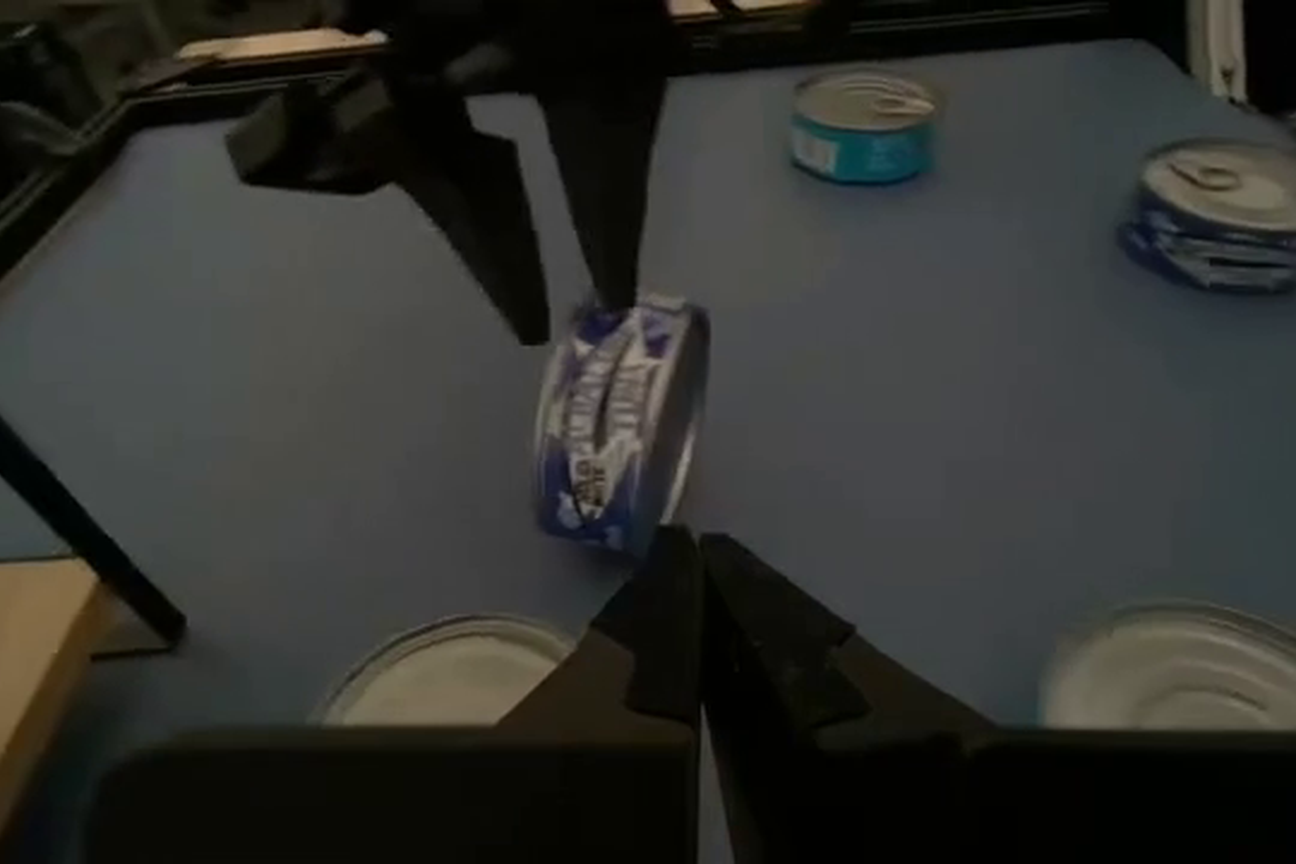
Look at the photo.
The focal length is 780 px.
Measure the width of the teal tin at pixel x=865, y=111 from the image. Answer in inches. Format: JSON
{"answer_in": 3.0}
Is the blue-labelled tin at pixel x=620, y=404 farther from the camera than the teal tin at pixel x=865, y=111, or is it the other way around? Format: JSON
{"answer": "teal tin"}
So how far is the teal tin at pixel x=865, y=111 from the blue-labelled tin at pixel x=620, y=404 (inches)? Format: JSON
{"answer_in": 11.6}
